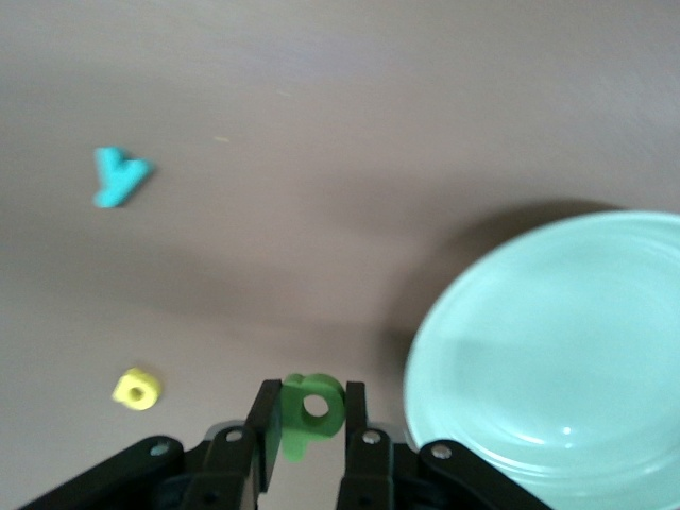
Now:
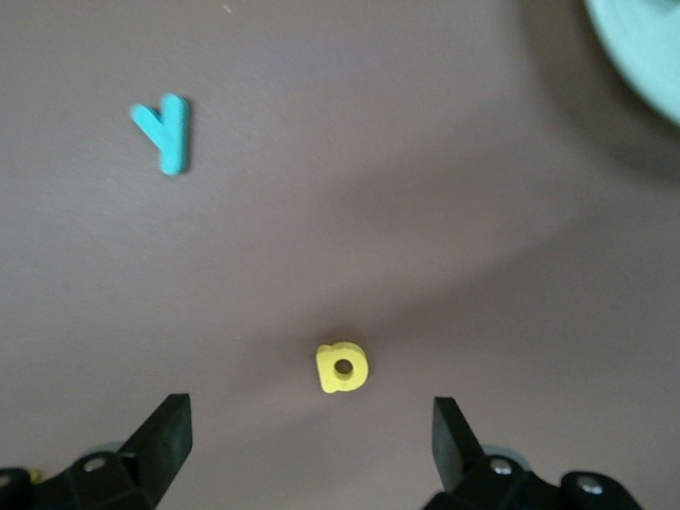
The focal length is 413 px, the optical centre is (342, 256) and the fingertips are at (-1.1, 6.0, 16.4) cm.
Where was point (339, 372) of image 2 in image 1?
[132, 393]
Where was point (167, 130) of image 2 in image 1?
[121, 177]
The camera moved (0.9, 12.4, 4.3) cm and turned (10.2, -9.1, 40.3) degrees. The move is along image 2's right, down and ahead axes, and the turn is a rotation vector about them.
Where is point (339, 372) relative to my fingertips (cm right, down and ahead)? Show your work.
In image 1: (132, 393)
Lens distortion: small
Corrected for the turn = (132, 393) rotated by (-10.2, 9.1, -40.3) degrees = (355, 558)
Parallax in y = 558 - 372 = 186 px
Pixels from centre = 558 - 256 = 302 px
Depth = (focal length × move down - pixels from centre × move ahead) / parallax = (413 × 12.4 - 302 × 4.3) / 186 = (5121.2 - 1298.6) / 186 = 3822.6 / 186 = 20.6 cm
Right of the camera = (x - centre x) × depth / focal length = (339 - 342) × 20.6 / 413 = -0.1 cm
Down from the camera = (y - centre y) × depth / focal length = (372 - 256) × 20.6 / 413 = 5.8 cm
From the fingertips = (right, down, depth) - fingertips = (-0.1, 5.8, 20.6) - (-1.1, 6.0, 16.4) = (1.0, -0.2, 4.2) cm
If I closed now, would that point be between the fingertips? no
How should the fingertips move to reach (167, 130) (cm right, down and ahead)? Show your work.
In image 1: (121, 177)
Lens distortion: small
Corrected for the turn = (121, 177) rotated by (-10.2, 9.1, -40.3) degrees = (218, 379)
Parallax in y = 379 - 130 = 249 px
Pixels from centre = 379 - 256 = 123 px
Depth = (focal length × move down - pixels from centre × move ahead) / parallax = (413 × 12.4 - 123 × 4.3) / 249 = (5121.2 - 528.9) / 249 = 4592.3 / 249 = 18.4 cm
Right of the camera = (x - centre x) × depth / focal length = (167 - 342) × 18.4 / 413 = -7.8 cm
Down from the camera = (y - centre y) × depth / focal length = (130 - 256) × 18.4 / 413 = -5.6 cm
From the fingertips = (right, down, depth) - fingertips = (-7.8, -5.6, 18.4) - (-1.1, 6.0, 16.4) = (-6.7, -11.6, 2.0) cm
If I closed now, would that point be between the fingertips? no
